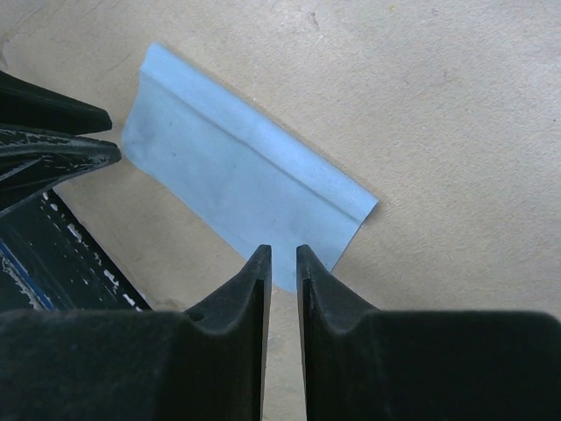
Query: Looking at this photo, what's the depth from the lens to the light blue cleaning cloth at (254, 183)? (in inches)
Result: Looks like 6.9 in.
